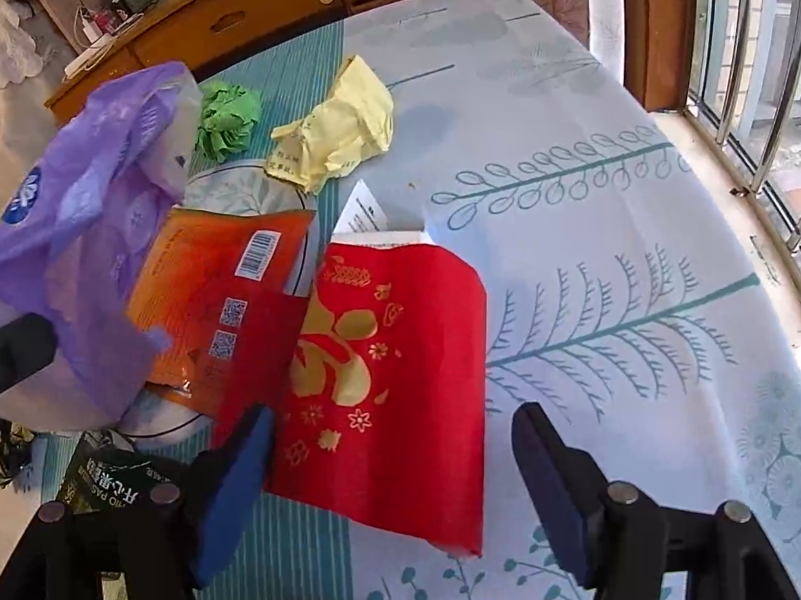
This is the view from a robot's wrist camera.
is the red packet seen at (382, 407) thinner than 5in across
yep
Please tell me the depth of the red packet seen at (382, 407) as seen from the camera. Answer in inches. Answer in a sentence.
The depth is 4.4in.
